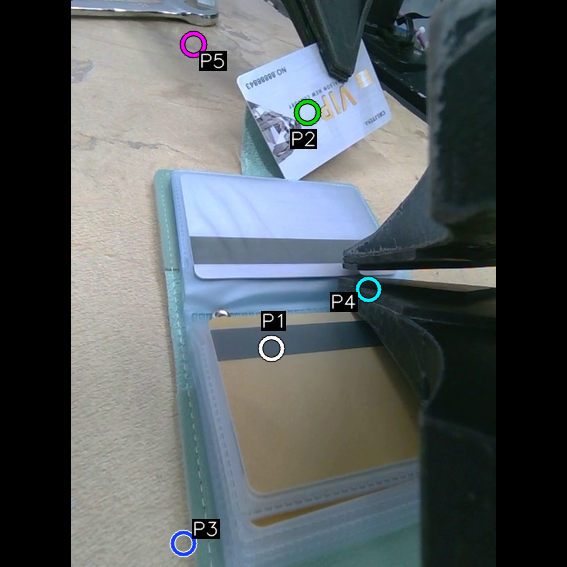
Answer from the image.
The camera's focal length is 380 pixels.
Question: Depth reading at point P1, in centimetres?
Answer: Point P1 lies at roughly 11.0 centimetres from the camera.

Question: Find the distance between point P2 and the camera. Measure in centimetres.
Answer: Seen from the camera, point P2 lies at a depth of 18.4 centimetres.

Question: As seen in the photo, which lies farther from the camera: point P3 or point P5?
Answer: Comparing how far point P3 and point P5 are from the camera, the farther is point P5.

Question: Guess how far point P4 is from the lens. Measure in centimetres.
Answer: The camera is separated from point P4 by 12.4 centimetres.

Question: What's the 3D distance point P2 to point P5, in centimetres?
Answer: Between point P2 and point P5, the distance is 16.5 centimetres.

